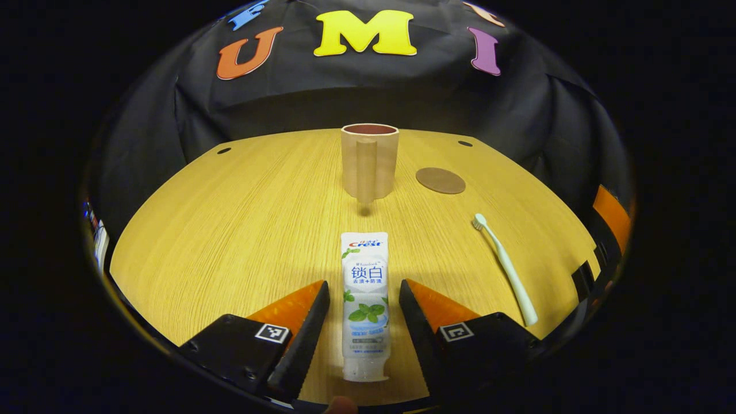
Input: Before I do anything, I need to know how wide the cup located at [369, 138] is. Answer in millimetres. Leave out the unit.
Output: 67
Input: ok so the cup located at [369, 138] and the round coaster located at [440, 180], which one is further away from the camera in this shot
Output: round coaster
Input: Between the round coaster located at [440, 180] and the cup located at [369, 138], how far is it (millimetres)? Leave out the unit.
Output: 165
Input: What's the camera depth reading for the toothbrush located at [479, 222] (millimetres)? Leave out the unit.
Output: 197
